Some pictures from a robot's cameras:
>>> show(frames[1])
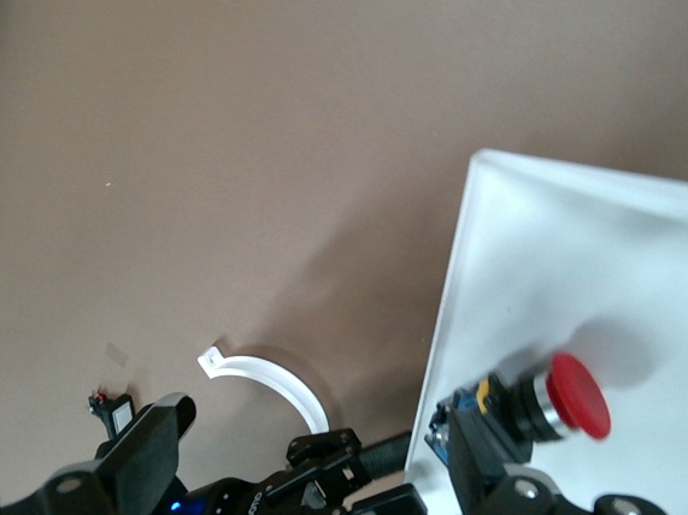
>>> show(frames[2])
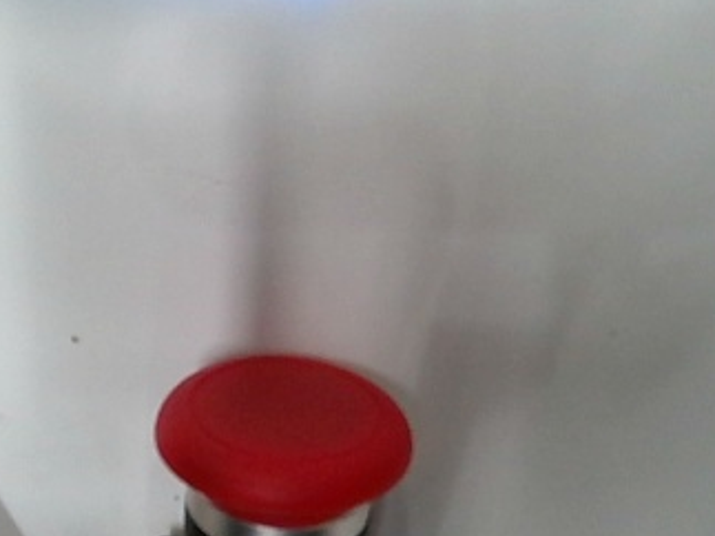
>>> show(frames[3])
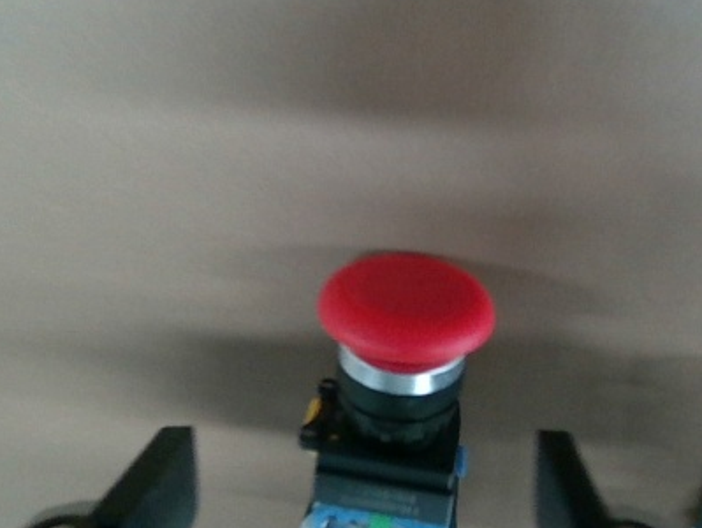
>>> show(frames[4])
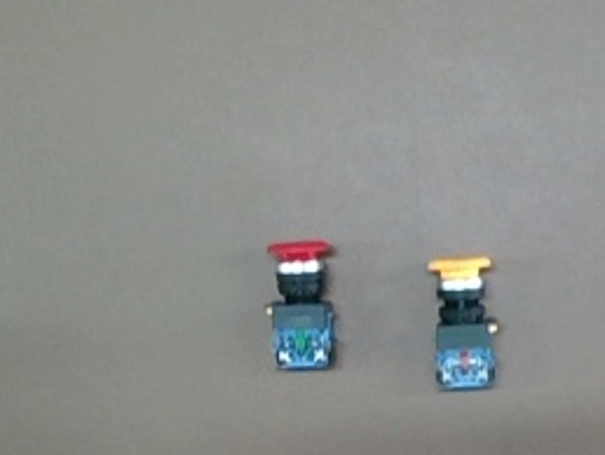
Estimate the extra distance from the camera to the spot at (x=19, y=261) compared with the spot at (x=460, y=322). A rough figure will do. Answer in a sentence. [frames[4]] The depth gap between the spot at (x=460, y=322) and the farther spot at (x=19, y=261) is 9 centimetres.
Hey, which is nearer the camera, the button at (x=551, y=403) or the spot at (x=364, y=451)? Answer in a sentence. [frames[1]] Of the spot at (x=364, y=451) and the button at (x=551, y=403), the one nearer the lens is the button at (x=551, y=403).
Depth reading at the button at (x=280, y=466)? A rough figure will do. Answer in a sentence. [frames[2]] The image puts the button at (x=280, y=466) at a depth of 12 centimetres.
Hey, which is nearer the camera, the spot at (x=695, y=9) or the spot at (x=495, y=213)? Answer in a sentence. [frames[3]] In the comparison between the spot at (x=695, y=9) and the spot at (x=495, y=213), the closer to the camera is the spot at (x=695, y=9).
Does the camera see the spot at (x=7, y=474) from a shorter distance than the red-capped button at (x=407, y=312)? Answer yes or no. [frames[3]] no
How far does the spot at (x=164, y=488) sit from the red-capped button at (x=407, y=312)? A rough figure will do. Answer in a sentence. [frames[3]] Between the red-capped button at (x=407, y=312) and the spot at (x=164, y=488), the distance is 6 centimetres.
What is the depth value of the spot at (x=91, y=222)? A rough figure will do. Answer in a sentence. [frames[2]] Judging by eye, the spot at (x=91, y=222) is 14 centimetres from the camera.
